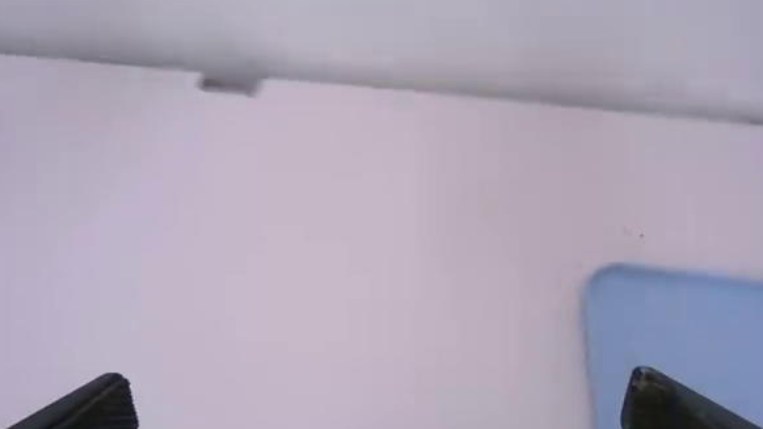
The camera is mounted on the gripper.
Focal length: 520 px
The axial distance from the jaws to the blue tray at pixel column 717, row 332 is 23.7cm.
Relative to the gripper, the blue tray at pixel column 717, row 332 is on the right.
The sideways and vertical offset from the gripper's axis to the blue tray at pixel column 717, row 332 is 25.8cm to the right and 17.8cm down.
